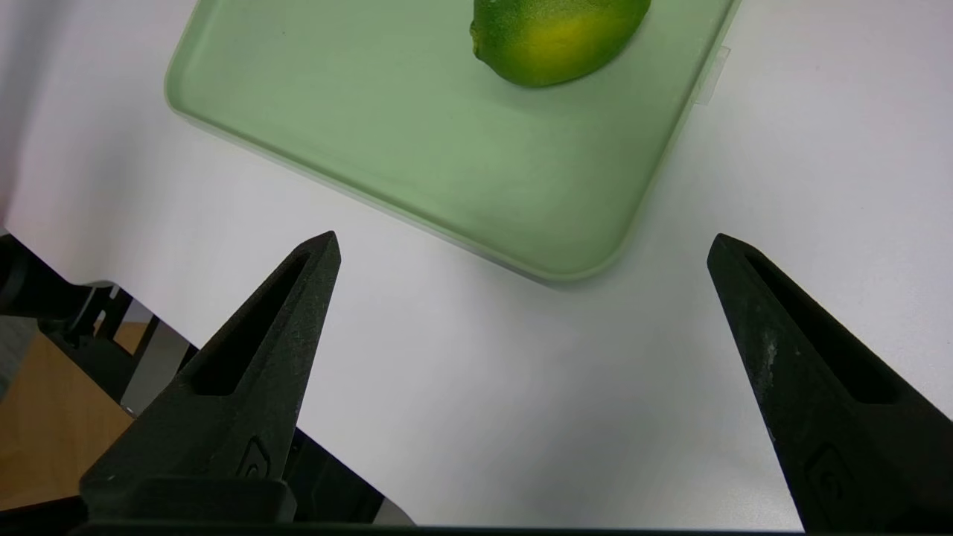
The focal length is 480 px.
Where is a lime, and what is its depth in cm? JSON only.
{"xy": [558, 37], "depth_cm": 21.3}
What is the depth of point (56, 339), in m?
0.564
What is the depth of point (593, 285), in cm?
24.0
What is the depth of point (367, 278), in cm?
29.0
